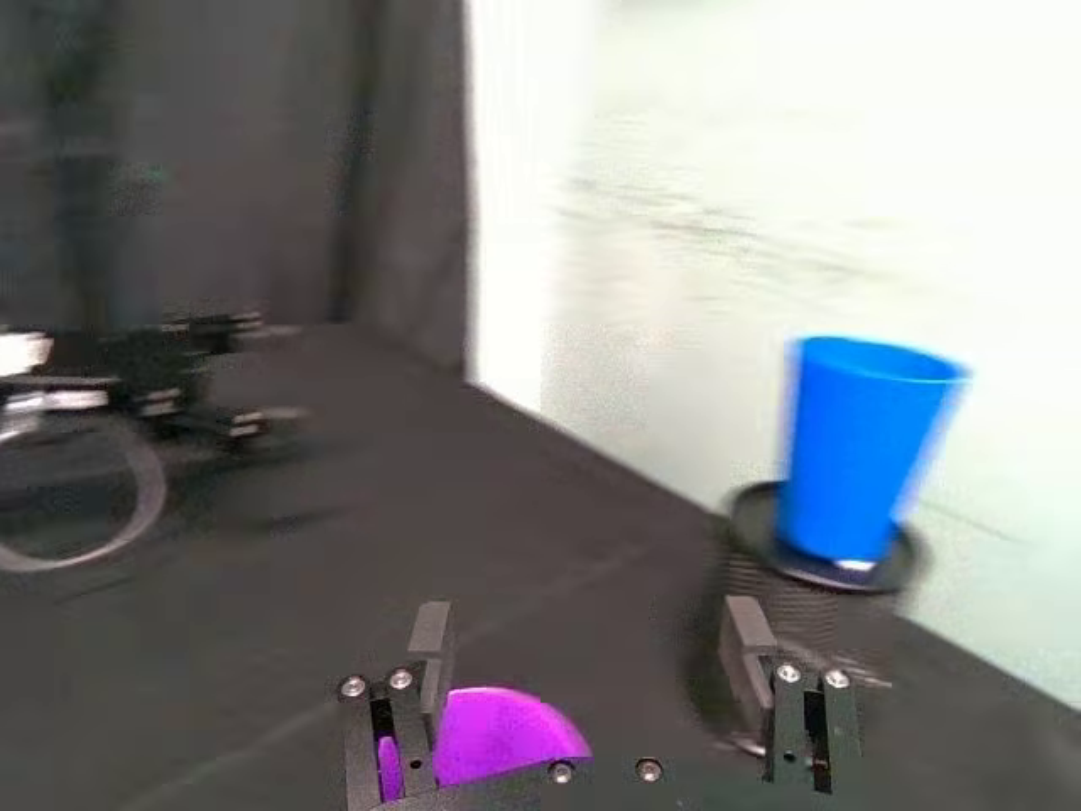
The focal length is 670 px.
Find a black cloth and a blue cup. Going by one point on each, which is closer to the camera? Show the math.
Black cloth: pixel (166, 683), depth: about 30.5 cm
Blue cup: pixel (872, 401), depth: about 23.9 cm
Compare the depths: 23.9 < 30.5
Answer: blue cup
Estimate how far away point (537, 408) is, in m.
1.110
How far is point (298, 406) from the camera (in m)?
0.613
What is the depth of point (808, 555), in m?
0.274
